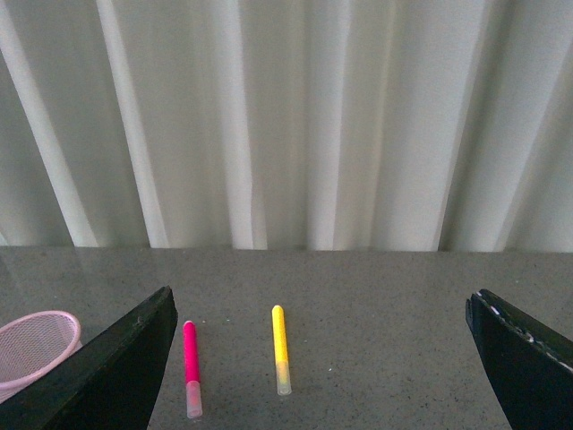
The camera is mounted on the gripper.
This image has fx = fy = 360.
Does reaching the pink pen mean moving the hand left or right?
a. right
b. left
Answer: b. left
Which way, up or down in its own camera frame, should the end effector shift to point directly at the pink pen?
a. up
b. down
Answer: b. down
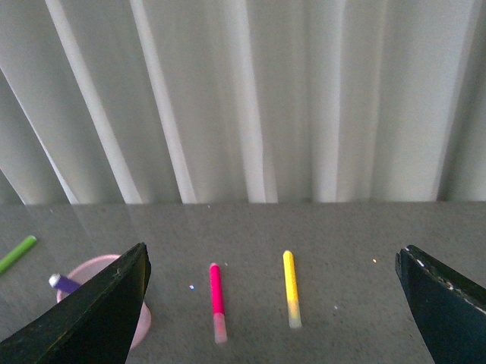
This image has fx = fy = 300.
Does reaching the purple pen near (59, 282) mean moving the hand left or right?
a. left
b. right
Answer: a. left
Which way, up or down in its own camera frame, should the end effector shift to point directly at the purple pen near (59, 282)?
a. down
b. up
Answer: a. down
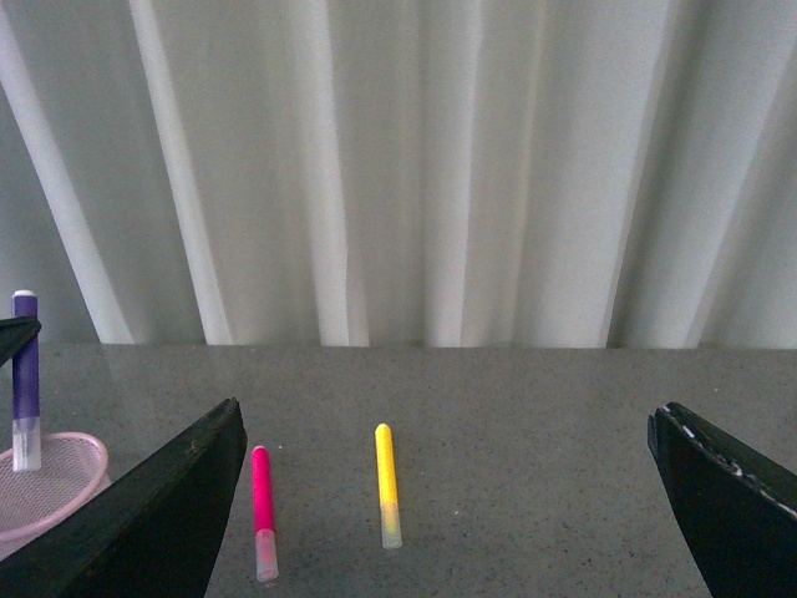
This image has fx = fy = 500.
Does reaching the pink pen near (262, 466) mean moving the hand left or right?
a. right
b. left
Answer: b. left
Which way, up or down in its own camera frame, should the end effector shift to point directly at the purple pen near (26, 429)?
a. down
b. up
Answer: a. down
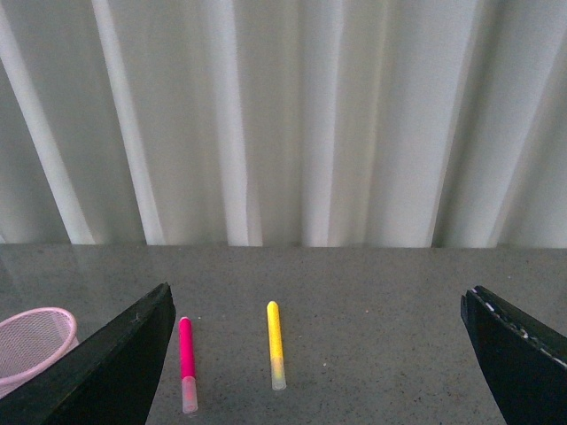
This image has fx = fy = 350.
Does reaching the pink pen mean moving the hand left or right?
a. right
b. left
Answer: b. left
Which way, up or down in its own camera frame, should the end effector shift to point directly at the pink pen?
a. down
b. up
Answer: a. down
